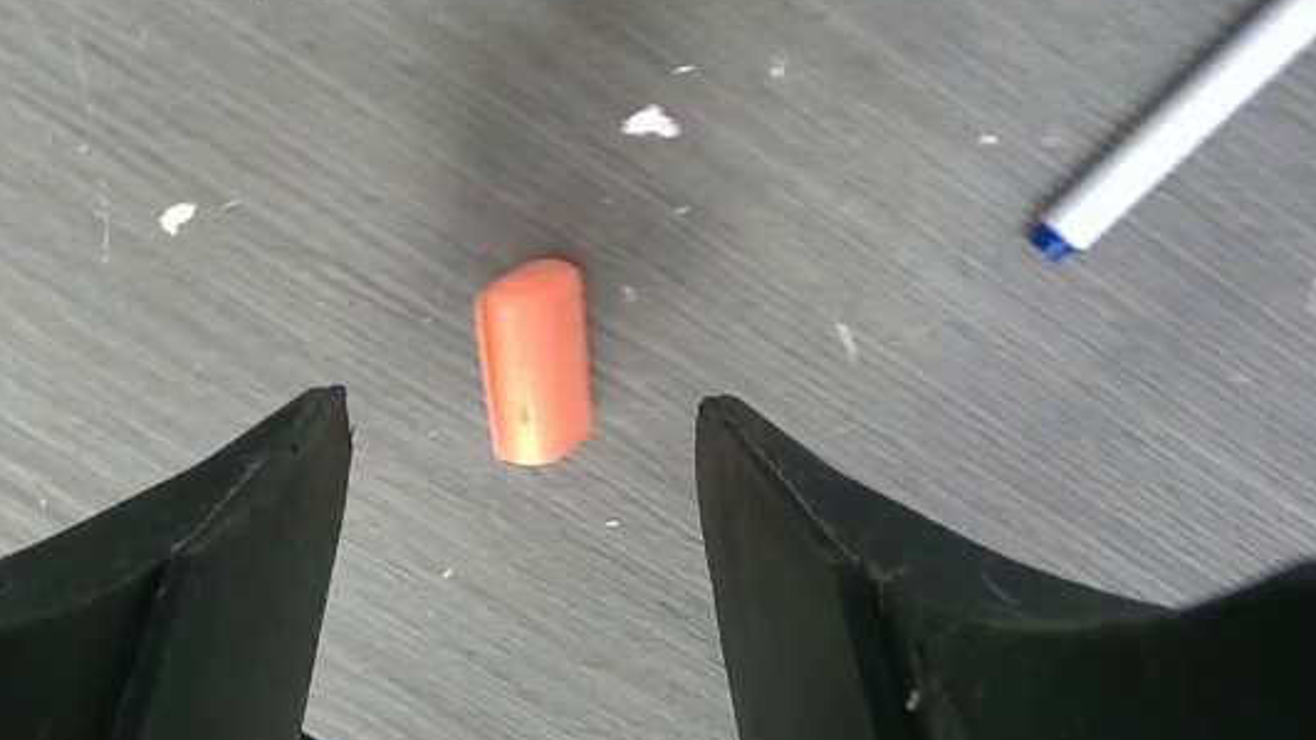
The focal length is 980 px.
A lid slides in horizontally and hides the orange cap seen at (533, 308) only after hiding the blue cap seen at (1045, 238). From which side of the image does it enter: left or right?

right

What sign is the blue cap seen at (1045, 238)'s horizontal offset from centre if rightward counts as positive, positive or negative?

positive

